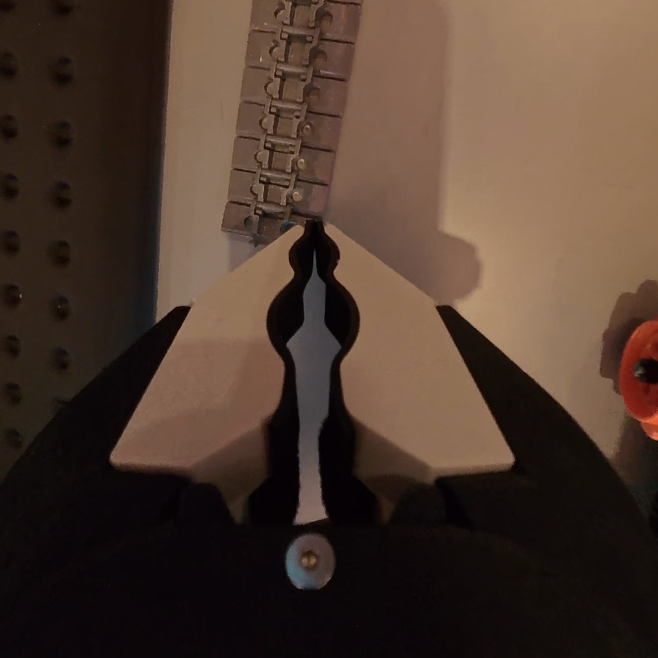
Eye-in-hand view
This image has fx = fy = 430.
* **depth offset point x=530, y=83 relative to point x=207, y=477:** 6.5 centimetres
* **farther from camera (point x=371, y=249 vs point x=297, y=266):** point x=371, y=249
* **distance from camera to point x=536, y=237:** 14.7 centimetres
* **lens-to-point x=269, y=122 distance:** 14.5 centimetres
* **depth to point x=169, y=11:** 13.8 centimetres
